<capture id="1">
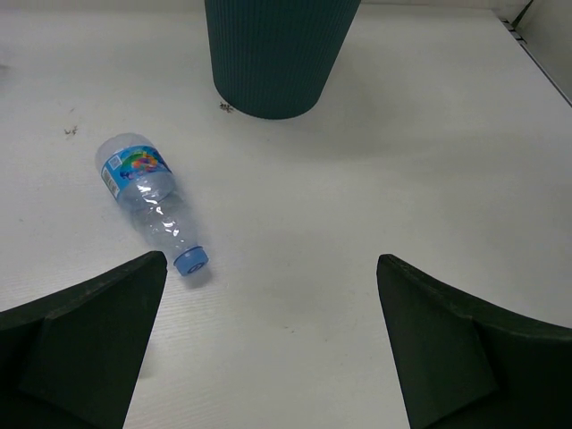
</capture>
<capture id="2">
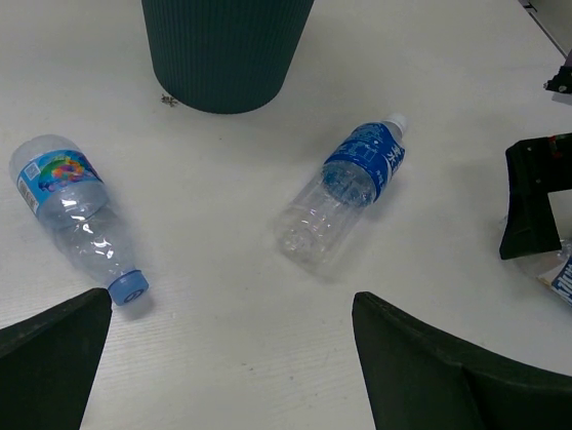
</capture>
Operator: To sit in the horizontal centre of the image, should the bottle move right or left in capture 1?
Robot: Right
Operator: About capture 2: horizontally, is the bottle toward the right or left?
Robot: Left
